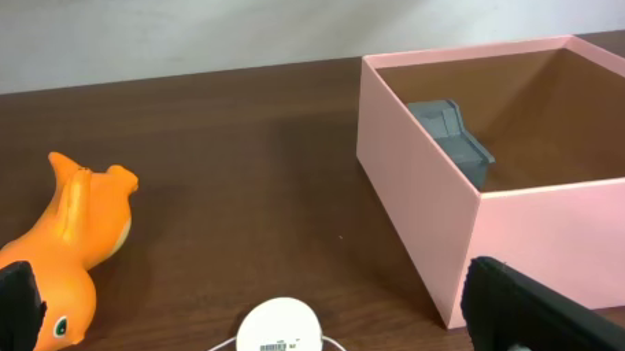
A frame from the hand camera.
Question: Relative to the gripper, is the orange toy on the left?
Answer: yep

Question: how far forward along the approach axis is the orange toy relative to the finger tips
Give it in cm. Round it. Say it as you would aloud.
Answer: fifteen centimetres

